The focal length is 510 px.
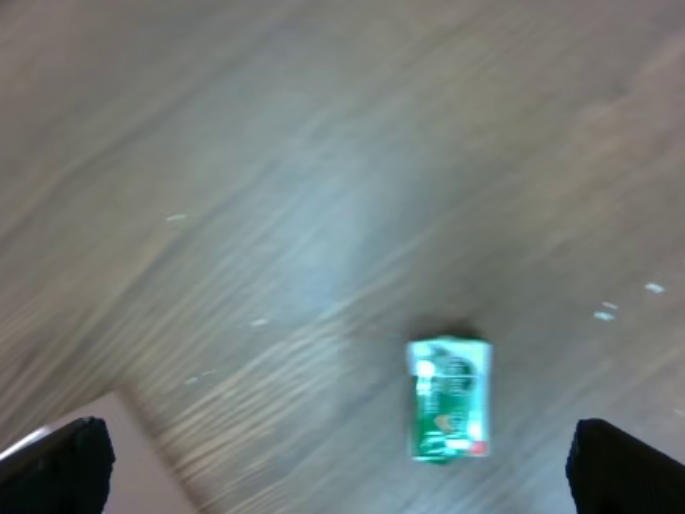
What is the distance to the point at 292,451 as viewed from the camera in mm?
406

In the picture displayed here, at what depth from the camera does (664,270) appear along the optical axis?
0.39m

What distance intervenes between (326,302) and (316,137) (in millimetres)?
133

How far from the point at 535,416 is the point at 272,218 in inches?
10.23

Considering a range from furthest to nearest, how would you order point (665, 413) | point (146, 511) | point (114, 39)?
1. point (114, 39)
2. point (665, 413)
3. point (146, 511)

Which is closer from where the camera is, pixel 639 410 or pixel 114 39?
pixel 639 410

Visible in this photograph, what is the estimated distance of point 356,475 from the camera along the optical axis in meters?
0.40

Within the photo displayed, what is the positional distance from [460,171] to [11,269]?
385mm

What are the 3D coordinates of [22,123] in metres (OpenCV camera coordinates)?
(-0.273, -0.114, 0.424)

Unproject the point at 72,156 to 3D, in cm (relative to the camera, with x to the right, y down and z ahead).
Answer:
(-22.8, -8.5, 42.0)

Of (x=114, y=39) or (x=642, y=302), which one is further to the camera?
(x=114, y=39)

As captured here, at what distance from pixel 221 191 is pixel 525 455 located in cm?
32.1

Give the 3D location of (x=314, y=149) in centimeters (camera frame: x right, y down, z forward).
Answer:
(-2.3, -8.6, 40.7)

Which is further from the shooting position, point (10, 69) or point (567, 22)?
point (10, 69)

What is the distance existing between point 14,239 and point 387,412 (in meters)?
0.35

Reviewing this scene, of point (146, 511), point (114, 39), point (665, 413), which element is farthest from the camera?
point (114, 39)

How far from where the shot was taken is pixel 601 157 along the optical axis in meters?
0.39

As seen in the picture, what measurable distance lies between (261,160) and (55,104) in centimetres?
18.6

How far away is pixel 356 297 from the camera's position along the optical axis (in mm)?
404

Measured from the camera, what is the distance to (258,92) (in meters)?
0.41

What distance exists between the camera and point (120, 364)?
416mm

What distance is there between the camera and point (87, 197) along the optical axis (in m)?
0.42

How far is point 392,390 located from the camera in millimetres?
401
